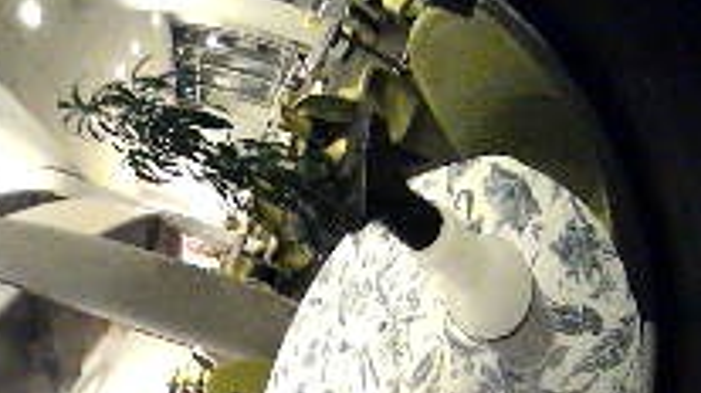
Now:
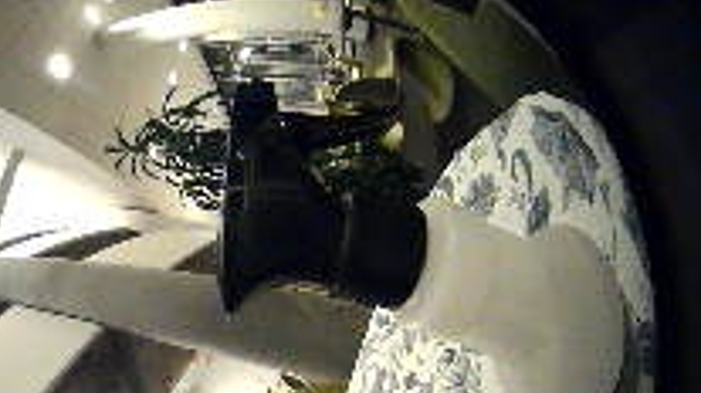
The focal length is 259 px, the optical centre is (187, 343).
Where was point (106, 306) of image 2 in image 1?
[29, 268]
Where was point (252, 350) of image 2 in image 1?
[175, 325]
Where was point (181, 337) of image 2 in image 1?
[103, 305]
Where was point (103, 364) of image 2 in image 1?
[19, 329]
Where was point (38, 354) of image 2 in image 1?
out of view
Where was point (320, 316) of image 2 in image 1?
[240, 300]
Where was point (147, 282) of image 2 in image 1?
[74, 247]
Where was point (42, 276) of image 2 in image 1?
out of view
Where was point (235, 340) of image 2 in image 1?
[160, 314]
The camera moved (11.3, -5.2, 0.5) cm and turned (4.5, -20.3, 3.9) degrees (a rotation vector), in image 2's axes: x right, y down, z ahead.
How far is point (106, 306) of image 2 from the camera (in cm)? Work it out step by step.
Match in image 1: (29, 268)
Lens distortion: too large to triangulate
Depth ≈ 212.9 cm
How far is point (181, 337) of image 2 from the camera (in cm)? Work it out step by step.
Match in image 1: (103, 305)
Lens distortion: small
Without the rotation = (103, 305) rotated by (-4.5, 20.3, -3.9) degrees = (196, 330)
Disparity in x = 196 - 181 = 15 px
Pixels from centre = 196 - 187 = 9 px
Depth = (focal length × move right - pixels from centre × move ahead) / disparity = (259 × 11.3 - 9 × 0.5) / 15 = (2926.7 - 4.5) / 15 = 2922.2 / 15 = 194.8 cm
